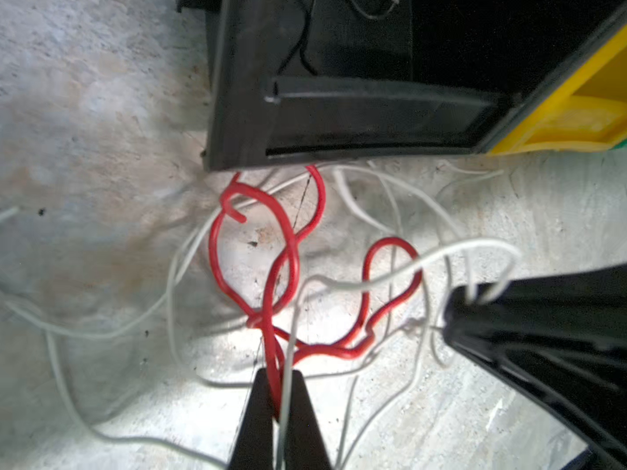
Prompt: In which direction and by how much should the end effector translate sideways to align with the yellow bin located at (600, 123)?
Response: 16.9 centimeters right.

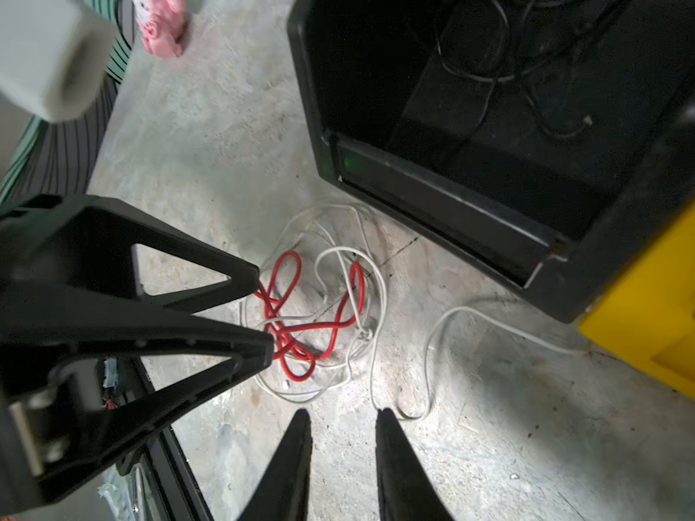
Prompt: In which direction and by how much should the end effector translate sideways to align with the black plastic bin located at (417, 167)?
Response: 3.0 centimeters right.

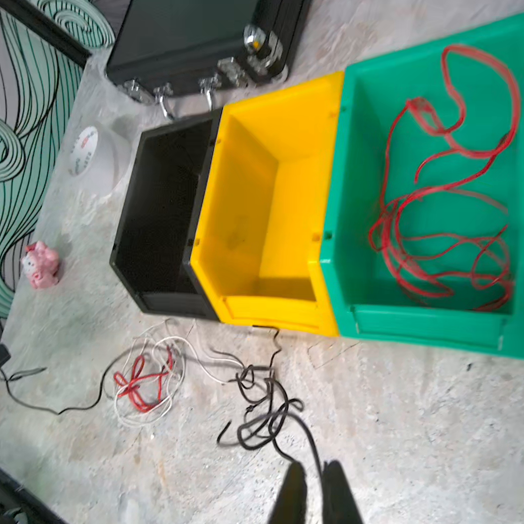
Prompt: In which direction and by how much should the end effector translate sideways to align with the yellow bin located at (256, 268)?
Response: 5.1 centimeters left.

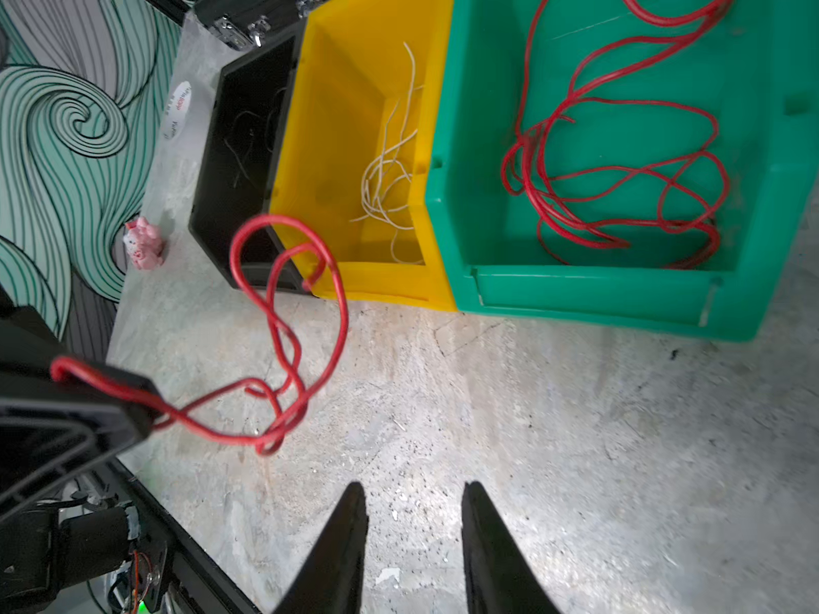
Prompt: In which direction and by how much should the end effector translate sideways to align with the green bin located at (777, 82)?
Response: 10.4 centimeters right.

